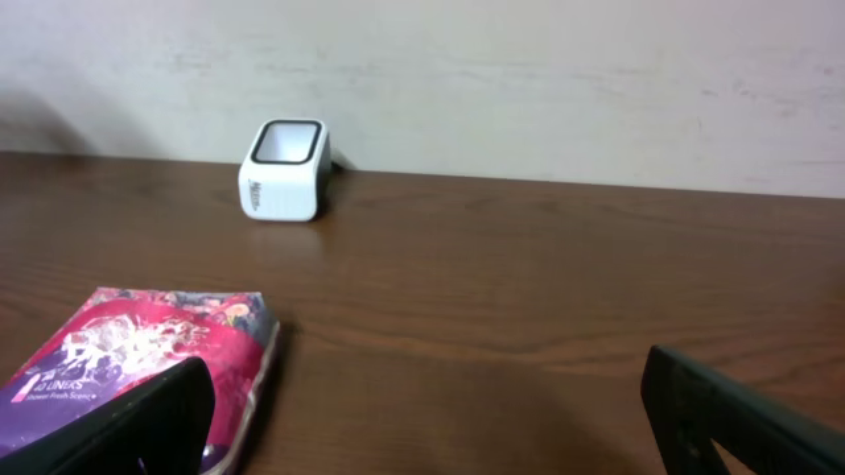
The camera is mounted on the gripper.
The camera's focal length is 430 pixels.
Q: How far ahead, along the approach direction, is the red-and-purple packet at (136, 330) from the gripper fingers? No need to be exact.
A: The red-and-purple packet at (136, 330) lies ahead of the gripper tips, along the gripper axis, by 14 cm.
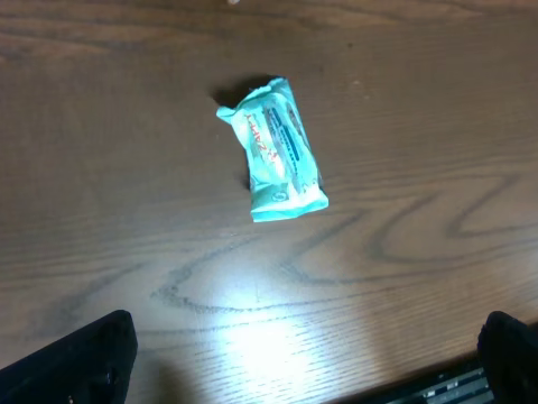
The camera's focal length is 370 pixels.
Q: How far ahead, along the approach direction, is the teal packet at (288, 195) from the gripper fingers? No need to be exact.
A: The teal packet at (288, 195) lies ahead of the gripper tips, along the gripper axis, by 21 cm.
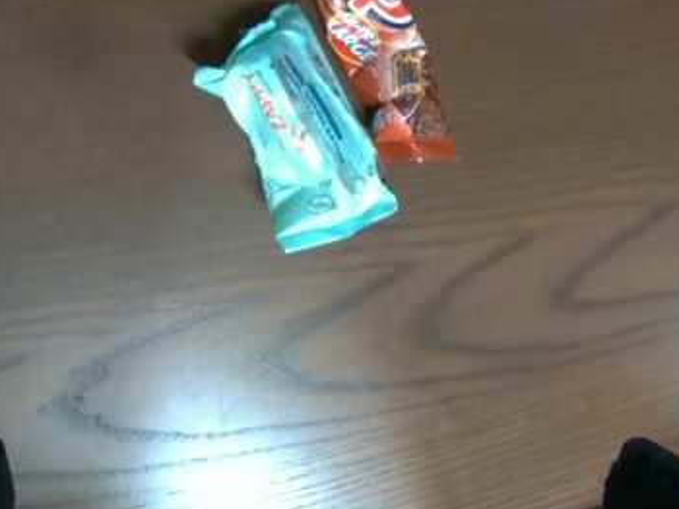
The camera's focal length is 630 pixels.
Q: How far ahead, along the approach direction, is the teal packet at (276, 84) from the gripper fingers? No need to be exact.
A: The teal packet at (276, 84) lies ahead of the gripper tips, along the gripper axis, by 24 cm.
